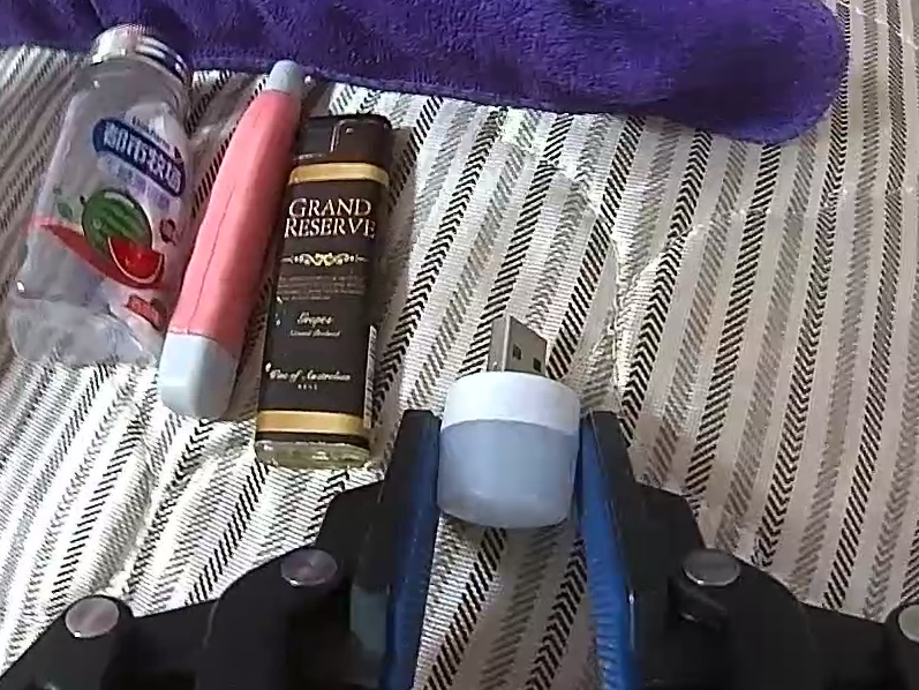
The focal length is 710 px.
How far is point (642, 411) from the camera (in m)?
0.13
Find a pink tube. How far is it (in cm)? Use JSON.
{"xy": [231, 242], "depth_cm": 13.9}
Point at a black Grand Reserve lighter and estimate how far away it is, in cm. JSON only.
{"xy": [323, 289], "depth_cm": 13.7}
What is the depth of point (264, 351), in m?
0.13
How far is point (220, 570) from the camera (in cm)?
11.8
